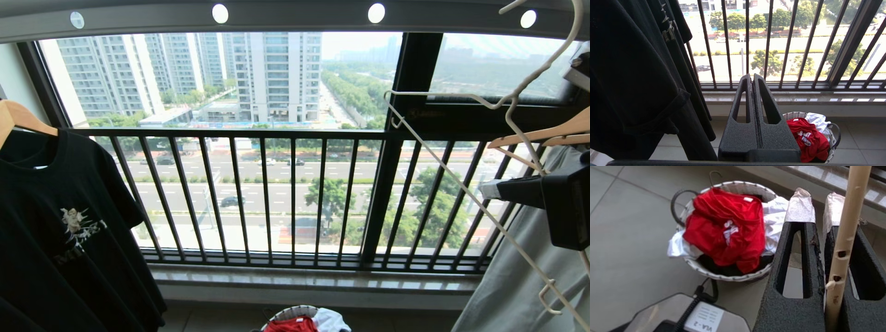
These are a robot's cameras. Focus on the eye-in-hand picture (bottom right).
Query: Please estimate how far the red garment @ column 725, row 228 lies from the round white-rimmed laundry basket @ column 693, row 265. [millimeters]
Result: They're about 162 mm apart.
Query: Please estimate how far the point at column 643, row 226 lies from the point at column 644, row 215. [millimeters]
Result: They're about 51 mm apart.
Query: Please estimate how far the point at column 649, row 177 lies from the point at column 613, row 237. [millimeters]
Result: They're about 311 mm apart.
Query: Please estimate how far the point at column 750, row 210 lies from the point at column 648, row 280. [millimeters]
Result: They're about 613 mm apart.
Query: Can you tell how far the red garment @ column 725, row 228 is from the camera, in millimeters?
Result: About 1024 mm from the camera.
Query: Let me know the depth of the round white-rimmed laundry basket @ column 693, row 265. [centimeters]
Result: 107.2 cm, roughly.
